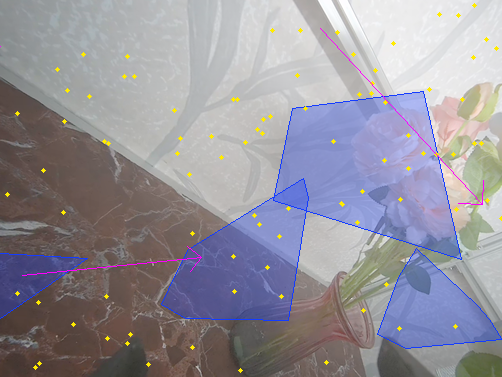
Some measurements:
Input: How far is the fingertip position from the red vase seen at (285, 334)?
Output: about 33.5 cm
